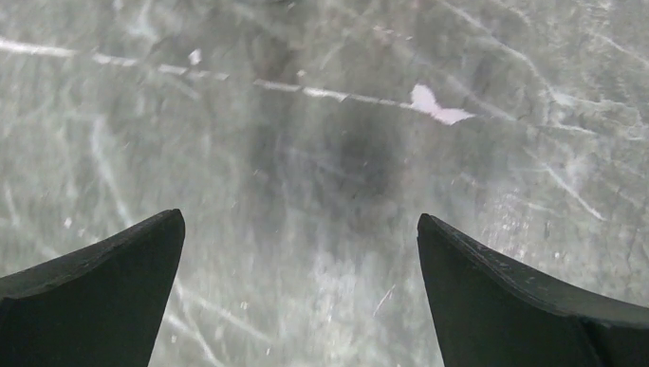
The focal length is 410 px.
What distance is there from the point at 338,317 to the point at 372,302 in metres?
0.021

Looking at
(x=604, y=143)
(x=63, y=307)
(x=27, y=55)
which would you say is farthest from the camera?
(x=27, y=55)

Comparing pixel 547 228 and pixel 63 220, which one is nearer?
pixel 547 228

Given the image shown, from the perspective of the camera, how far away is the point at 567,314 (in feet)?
0.211

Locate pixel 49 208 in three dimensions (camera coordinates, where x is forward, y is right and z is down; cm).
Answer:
(24.5, -16.8, 1.5)

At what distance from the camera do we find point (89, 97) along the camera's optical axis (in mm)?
235

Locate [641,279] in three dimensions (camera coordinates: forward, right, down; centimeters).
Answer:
(20.4, 15.6, 4.7)

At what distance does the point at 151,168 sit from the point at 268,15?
10.9 cm

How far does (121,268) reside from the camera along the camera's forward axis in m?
0.103

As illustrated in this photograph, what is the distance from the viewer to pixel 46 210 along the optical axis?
24.6 centimetres

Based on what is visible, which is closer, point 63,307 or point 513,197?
point 63,307

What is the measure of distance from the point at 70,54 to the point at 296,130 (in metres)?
0.143

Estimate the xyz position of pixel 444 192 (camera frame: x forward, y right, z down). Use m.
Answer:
(0.213, 0.062, 0.004)

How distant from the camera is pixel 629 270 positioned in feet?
0.671

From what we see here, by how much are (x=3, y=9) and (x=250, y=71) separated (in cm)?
16.0

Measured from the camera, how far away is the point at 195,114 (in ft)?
0.746

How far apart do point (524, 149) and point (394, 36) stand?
0.285 ft

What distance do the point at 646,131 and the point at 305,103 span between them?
0.550 feet

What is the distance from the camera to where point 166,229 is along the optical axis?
0.132 meters

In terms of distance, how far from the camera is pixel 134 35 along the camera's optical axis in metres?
0.228

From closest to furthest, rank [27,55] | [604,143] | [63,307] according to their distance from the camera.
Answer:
[63,307], [604,143], [27,55]

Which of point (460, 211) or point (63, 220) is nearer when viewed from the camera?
point (460, 211)

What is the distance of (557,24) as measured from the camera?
19.9cm
